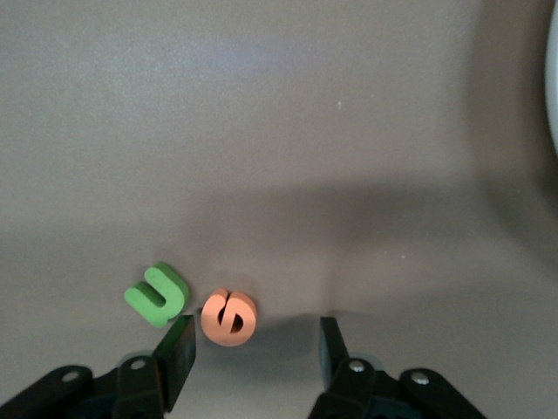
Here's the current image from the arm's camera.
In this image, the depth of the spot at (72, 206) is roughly 15.5 cm.
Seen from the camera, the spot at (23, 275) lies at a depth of 16.3 cm.
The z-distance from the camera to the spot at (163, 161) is 14.9 cm.
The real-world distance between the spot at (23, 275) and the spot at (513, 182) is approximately 23.0 cm.
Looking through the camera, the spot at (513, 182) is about 14.4 cm away.
